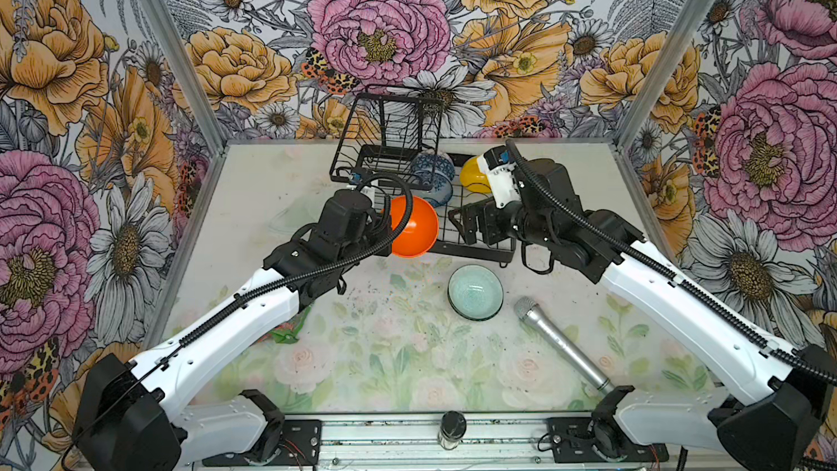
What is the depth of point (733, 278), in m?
0.871
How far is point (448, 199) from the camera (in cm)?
106.2
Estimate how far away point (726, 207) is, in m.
0.887
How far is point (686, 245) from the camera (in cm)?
101.5
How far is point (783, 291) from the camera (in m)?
0.757
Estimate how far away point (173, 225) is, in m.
1.045
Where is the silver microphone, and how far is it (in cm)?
(527, 307), 88.0 cm
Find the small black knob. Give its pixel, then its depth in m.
(453, 423), 0.686 m
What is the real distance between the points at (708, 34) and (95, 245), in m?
1.323
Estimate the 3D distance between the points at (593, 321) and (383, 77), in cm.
76.0
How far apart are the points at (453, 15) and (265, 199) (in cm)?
65.6
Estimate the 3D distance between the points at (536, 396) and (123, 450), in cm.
68.3
